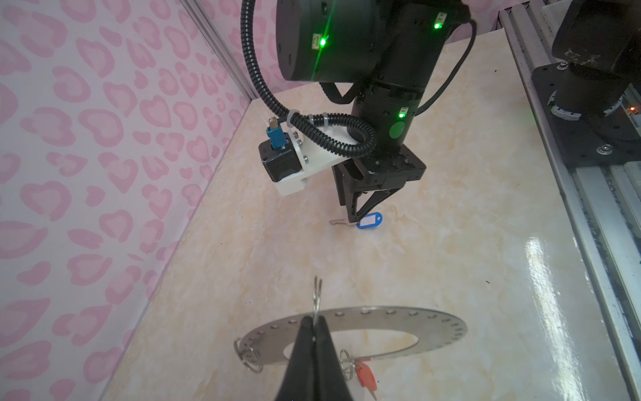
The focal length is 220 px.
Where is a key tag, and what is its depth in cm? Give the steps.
Position in the image: (375, 220)
Edge pixels: (357, 224), (381, 217)
Span in pixels = sqrt((381 - 357)**2 + (224 - 217)**2) = 25 px
True span ~ 4.1 cm
Depth = focal length * true span / span in pixels = 220 * 4.1 / 25 = 36.1 cm
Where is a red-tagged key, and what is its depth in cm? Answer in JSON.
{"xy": [364, 372], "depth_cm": 27.9}
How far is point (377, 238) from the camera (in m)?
0.361
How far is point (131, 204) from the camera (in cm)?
50.3
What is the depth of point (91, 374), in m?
0.433
